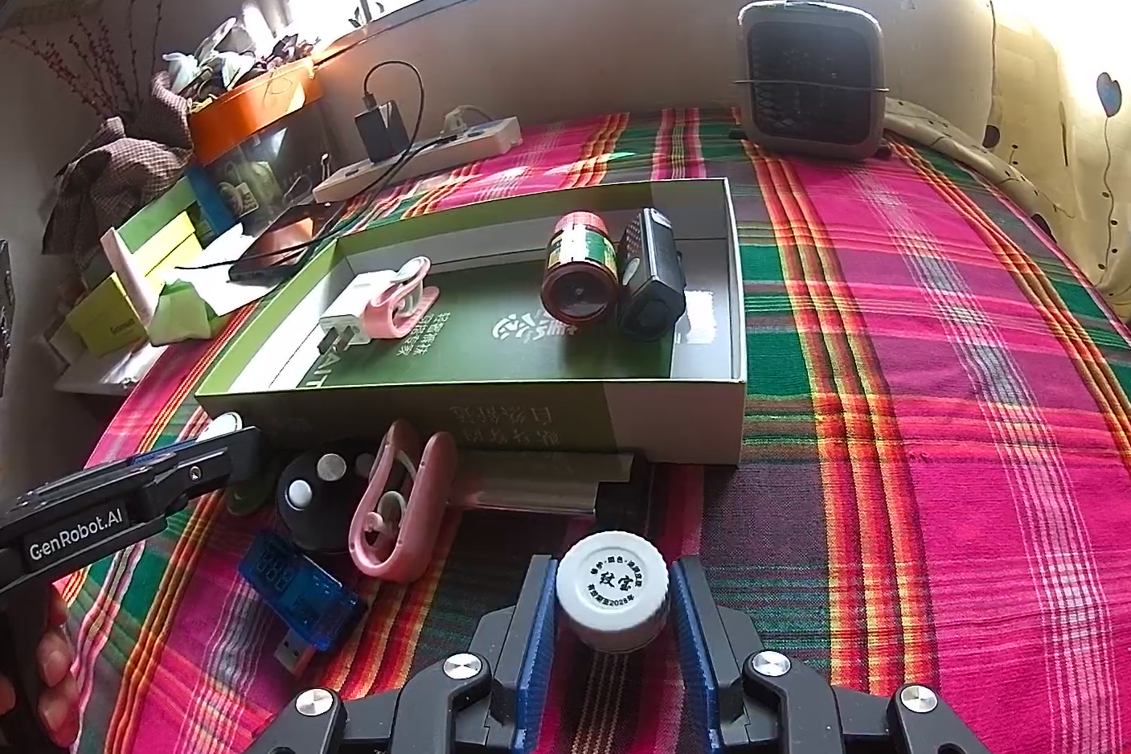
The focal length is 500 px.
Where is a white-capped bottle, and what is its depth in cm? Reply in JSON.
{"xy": [611, 592], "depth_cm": 11.1}
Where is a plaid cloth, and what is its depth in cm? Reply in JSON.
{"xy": [975, 471], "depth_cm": 13.1}
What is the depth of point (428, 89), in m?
0.507
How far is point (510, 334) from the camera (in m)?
0.211
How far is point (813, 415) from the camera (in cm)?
15.8
